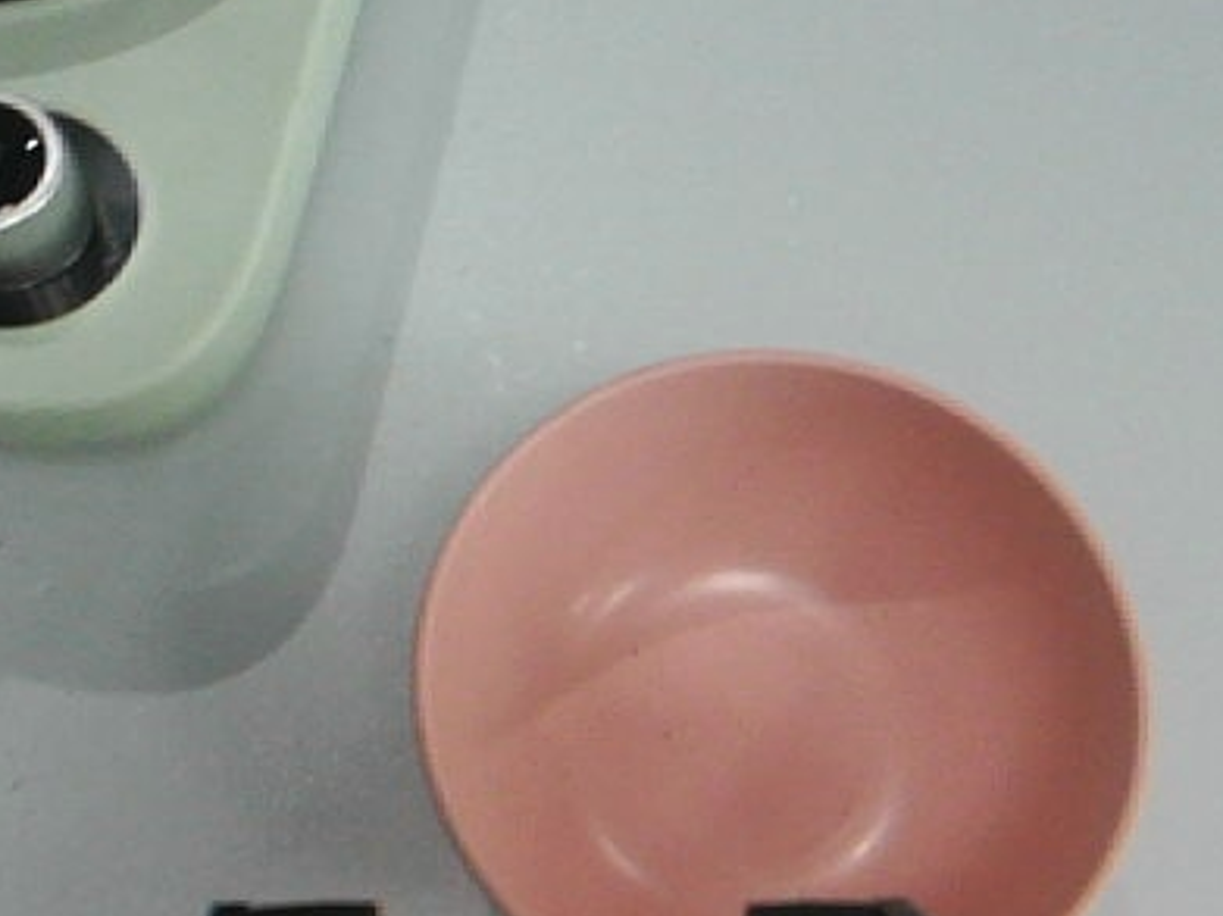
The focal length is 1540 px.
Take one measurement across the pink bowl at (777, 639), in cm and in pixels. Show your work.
True size ≈ 13.7 cm
Opposite edges: (422, 747), (1126, 612)
Size in pixels = √((1126 − 422)² + (747 − 612)²) = 717 px
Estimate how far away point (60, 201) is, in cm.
29.5
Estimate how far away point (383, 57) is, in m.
0.396
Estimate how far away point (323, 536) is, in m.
0.356
